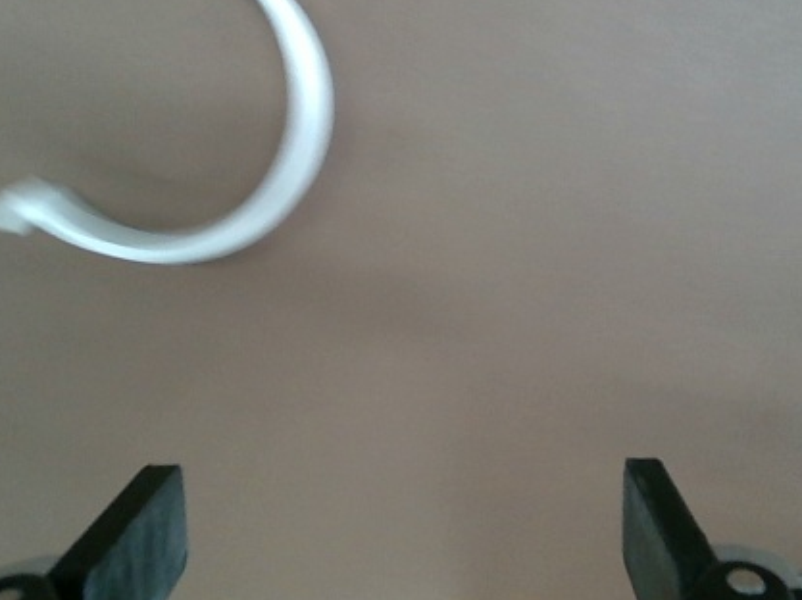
In gripper-forward terms, how far away is the white curved strip at column 27, row 206 from the tips? Measure in inches. Tell me briefly. -> 7.7 inches ahead.
Right or left: which way to slide the gripper toward the white curved strip at column 27, row 206? Answer in a sentence. -> That's left.
From what the wrist cam shows, up or down to be dead-on the white curved strip at column 27, row 206? Answer in a sentence. -> The gripper should go up.
